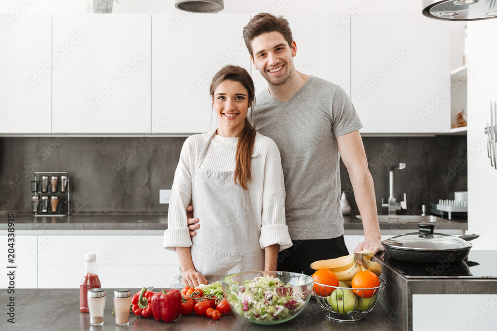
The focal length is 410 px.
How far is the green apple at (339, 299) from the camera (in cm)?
99.6
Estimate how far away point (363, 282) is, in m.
0.990
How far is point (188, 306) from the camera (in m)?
1.063
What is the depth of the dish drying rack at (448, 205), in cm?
263.9
